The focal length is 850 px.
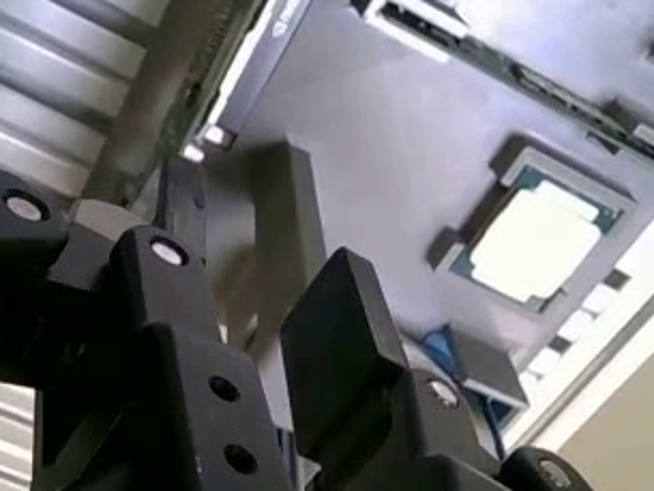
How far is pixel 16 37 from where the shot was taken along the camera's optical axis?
0.309 m

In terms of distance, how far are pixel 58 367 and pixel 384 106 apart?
0.800 ft

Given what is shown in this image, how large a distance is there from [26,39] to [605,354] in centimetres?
29.2

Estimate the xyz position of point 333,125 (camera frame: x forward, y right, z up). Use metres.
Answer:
(0.334, 0.002, 0.046)

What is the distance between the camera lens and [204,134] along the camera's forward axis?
0.255 metres

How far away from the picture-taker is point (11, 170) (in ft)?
1.094

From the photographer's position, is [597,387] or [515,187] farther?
[597,387]

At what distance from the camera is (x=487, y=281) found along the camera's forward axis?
0.360m

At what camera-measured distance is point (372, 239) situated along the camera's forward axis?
0.359 metres

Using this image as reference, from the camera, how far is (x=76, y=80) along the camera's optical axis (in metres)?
0.320

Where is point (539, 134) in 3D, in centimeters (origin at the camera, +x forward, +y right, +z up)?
(34.5, 8.2, 4.3)

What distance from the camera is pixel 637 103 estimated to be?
342mm

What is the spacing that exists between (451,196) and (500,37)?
6.5 cm

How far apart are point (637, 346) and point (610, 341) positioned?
0.044 feet

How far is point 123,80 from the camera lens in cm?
32.4

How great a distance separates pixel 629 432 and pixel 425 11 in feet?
4.850

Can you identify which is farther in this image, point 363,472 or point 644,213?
point 644,213

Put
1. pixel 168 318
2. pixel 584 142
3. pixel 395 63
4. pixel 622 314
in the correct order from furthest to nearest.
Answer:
pixel 622 314
pixel 584 142
pixel 395 63
pixel 168 318

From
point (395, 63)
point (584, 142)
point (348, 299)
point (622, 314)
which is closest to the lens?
point (348, 299)

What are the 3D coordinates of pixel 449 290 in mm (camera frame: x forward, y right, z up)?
(376, 52, -20)

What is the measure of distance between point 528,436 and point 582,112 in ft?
0.590

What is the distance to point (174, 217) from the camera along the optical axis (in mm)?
126
